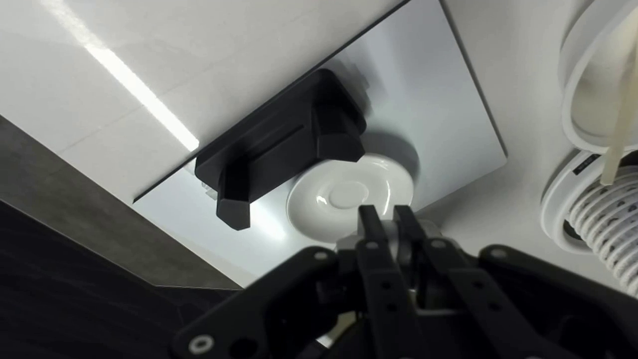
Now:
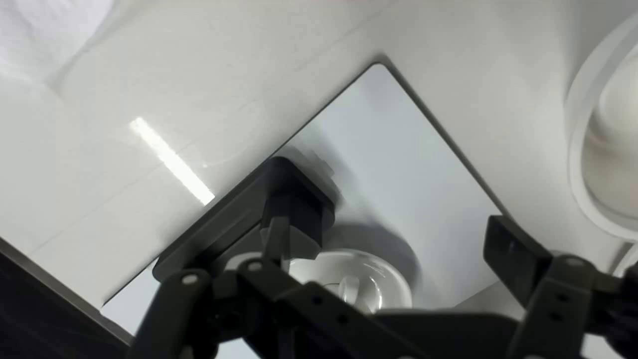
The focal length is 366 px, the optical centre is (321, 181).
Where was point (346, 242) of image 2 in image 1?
[368, 145]
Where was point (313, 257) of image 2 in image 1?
[352, 160]
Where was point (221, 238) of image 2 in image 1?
[262, 142]
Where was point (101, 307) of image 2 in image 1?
[132, 204]
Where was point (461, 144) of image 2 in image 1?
[477, 67]
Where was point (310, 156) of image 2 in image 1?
[352, 70]
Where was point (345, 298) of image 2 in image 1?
[360, 193]
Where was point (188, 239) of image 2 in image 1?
[233, 141]
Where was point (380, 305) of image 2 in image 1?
[388, 200]
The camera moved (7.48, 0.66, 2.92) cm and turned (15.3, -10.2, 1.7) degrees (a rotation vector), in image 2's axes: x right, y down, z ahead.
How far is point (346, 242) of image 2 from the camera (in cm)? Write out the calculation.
Match in image 1: (368, 145)
Lens distortion: small
Corrected for the turn = (368, 145) rotated by (-15.3, 10.2, -1.7) degrees = (438, 242)
Parallax in x = 438 − 346 = 92 px
Pixels from centre = 438 − 321 = 117 px
Depth = (focal length × move right − pixels from centre × move ahead) ÷ parallax = (366 × 7.48 − 117 × 2.92) ÷ 92 = (2737.68 − 341.64) ÷ 92 = 2396.04 ÷ 92 = 26.0 cm
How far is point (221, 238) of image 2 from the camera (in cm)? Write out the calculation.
Match in image 1: (262, 142)
Lens distortion: small
Corrected for the turn = (262, 142) rotated by (-15.3, 10.2, -1.7) degrees = (328, 241)
Parallax in x = 328 − 221 = 107 px
Pixels from centre = 328 − 321 = 7 px
Depth = (focal length × move right − pixels from centre × move ahead) ÷ parallax = (366 × 7.48 − 7 × 2.92) ÷ 107 = (2737.68 − 20.44) ÷ 107 = 2717.24 ÷ 107 = 25.4 cm
